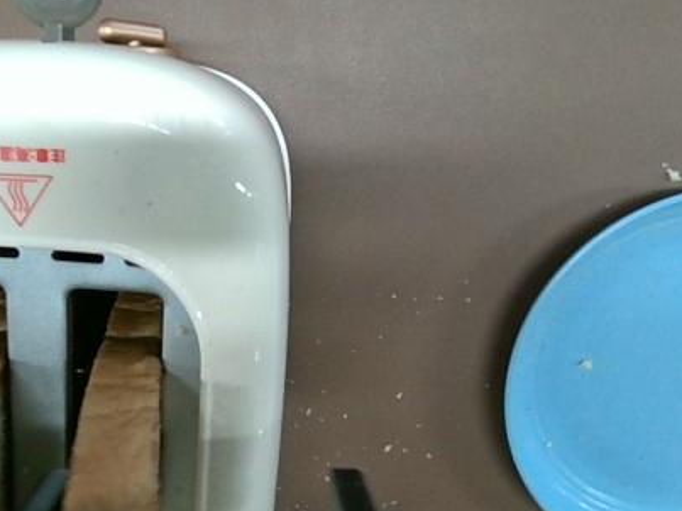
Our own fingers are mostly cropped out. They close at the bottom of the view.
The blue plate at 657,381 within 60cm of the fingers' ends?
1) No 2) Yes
2
